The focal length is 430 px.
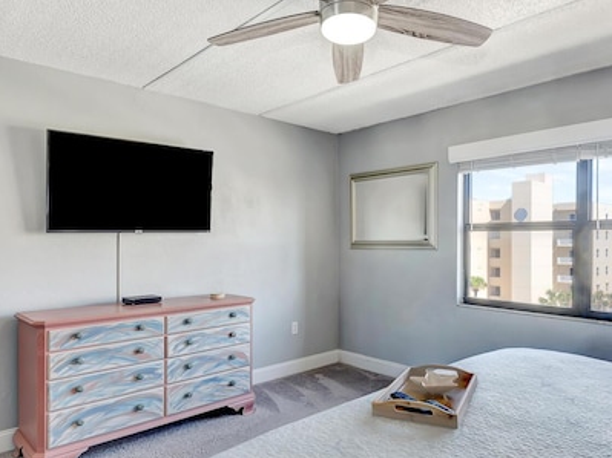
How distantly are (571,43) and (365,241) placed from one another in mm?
2360

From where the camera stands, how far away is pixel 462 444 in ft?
4.12

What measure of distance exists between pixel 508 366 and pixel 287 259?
2.42 meters

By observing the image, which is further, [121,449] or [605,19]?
[121,449]

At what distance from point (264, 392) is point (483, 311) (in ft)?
6.21

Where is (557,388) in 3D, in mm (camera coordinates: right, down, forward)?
(1059, 670, 1702)

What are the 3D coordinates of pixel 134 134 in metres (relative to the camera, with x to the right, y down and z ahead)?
(-1.23, -0.68, 3.27)

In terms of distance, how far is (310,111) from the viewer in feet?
12.1

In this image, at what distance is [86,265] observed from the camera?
3.05m

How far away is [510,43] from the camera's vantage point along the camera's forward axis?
2354 millimetres

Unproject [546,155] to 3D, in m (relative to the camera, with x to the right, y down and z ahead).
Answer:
(1.67, -0.51, 2.86)

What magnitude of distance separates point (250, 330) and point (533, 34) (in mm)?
2606

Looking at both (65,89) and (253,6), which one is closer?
(253,6)

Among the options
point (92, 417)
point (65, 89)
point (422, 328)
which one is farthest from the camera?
point (422, 328)

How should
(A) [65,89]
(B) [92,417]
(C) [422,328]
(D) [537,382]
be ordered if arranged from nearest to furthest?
(D) [537,382]
(B) [92,417]
(A) [65,89]
(C) [422,328]

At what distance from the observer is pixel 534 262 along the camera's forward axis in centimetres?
302

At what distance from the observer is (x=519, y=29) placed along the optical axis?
7.20 ft

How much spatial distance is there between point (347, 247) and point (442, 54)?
2267 mm

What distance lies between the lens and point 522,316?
2965 millimetres

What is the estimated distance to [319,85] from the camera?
10.1 ft

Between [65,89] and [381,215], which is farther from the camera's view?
[381,215]

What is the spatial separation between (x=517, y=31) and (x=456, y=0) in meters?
0.49

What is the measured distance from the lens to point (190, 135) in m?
3.52
